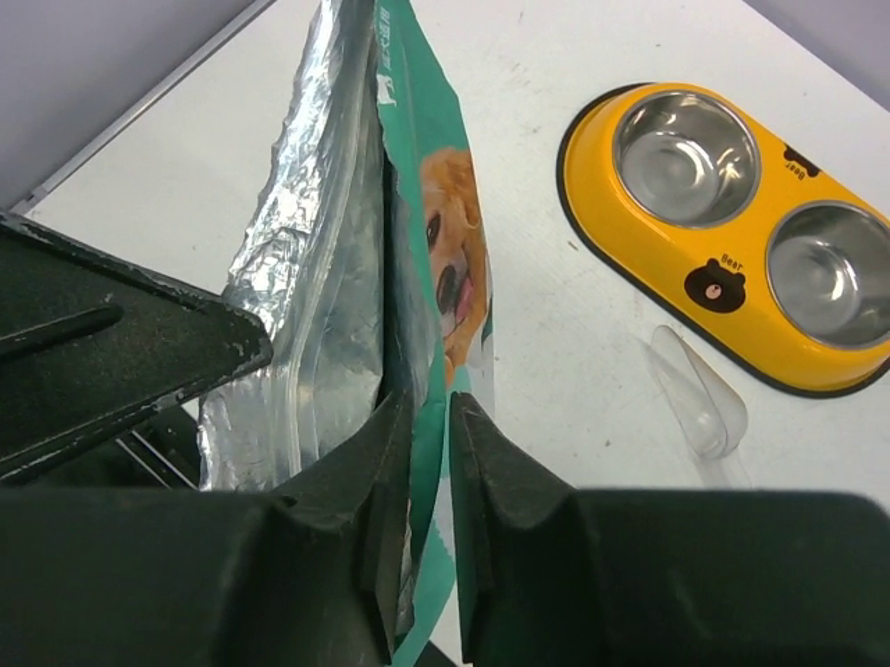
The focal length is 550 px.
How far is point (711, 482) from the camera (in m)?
0.482
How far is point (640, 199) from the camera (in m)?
0.522
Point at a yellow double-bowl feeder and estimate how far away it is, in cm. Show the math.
Location: (682, 191)
Edges: (677, 314), (797, 154)
Size in the image = sqrt((797 - 677)^2 + (314 - 154)^2) = 200 px
True size ≈ 18.5 cm
Depth = focal length * true size / size in the image = 550 * 18.5 / 200 = 50.9 cm
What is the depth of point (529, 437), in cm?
48.1
